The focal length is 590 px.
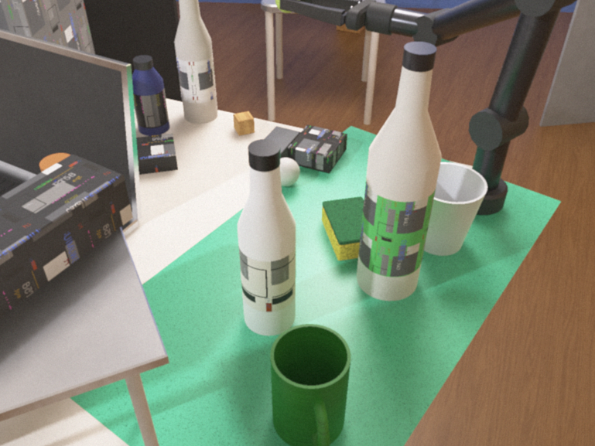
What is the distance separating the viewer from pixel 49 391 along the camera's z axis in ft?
0.972

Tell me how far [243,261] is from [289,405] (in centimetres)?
16.0

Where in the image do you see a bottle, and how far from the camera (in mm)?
(400, 185), 602 mm

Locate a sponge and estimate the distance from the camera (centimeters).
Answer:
[343,226], 76.6 centimeters

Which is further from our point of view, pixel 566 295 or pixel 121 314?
pixel 566 295

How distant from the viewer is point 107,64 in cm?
71.0

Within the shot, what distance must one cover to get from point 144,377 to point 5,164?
18.65 inches

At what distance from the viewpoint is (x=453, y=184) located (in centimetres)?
78.1

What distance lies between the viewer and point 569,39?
210.0cm

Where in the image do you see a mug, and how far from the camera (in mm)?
(299, 403), 512 mm

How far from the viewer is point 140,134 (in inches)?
39.54

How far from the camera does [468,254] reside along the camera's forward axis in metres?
0.775

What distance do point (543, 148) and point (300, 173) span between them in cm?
158.7

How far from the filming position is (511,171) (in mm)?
2081

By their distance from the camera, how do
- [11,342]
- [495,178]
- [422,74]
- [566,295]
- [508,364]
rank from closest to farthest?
[11,342] → [422,74] → [495,178] → [508,364] → [566,295]

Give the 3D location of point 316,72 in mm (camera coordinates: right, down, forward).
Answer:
(88, -688, 2693)

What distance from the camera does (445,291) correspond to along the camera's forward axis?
2.374 ft

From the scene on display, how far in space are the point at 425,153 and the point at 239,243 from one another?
0.209 meters

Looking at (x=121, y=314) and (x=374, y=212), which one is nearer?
(x=121, y=314)

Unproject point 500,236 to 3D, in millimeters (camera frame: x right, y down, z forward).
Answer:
(278, 18, 805)
